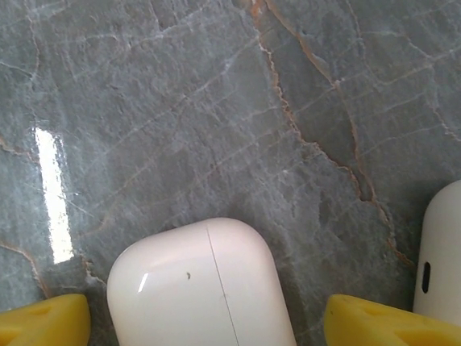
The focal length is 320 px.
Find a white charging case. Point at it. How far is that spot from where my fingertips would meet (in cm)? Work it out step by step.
Where the fingertips would meet: pixel (207, 309), depth ≈ 9.3 cm
White charging case: pixel (200, 318), depth ≈ 7.5 cm
Ahead = object depth − fingertip depth = 7.5 − 9.3 = -1.8 cm
Right of the fingertips ≈ -0.2 cm
Down from the fingertips ≈ -0.5 cm
Straight-line distance = √(ahead² + right² + down²) = √((-1.8)² + (-0.2)² + (-0.5)²) = 1.9 cm
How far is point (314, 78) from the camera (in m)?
0.095
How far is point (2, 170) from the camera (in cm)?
9.3
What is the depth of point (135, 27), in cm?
9.4
